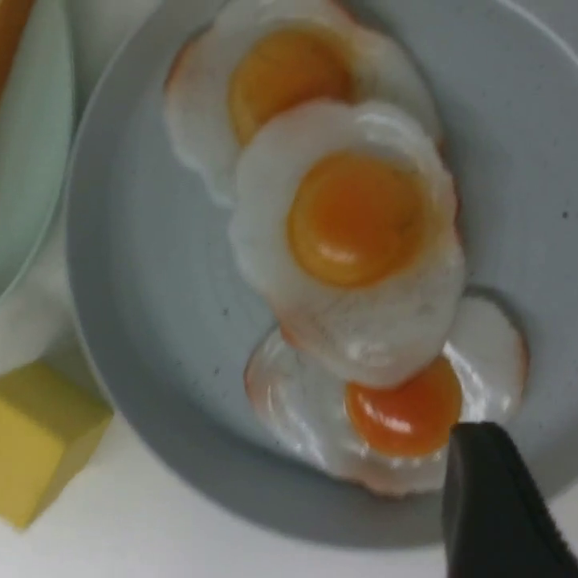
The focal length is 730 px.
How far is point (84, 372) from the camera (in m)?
0.263
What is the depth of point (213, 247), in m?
0.246
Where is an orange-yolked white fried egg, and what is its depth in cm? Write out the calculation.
Location: (285, 53)
Opposite edges: (166, 122), (403, 51)
Apparent size = sqrt((403 - 166)^2 + (122 - 51)^2) = 247 px
Actual size ≈ 7.8 cm
Depth = focal length * actual size / apparent size = 730 * 7.8 / 247 = 23.1 cm
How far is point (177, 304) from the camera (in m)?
0.250
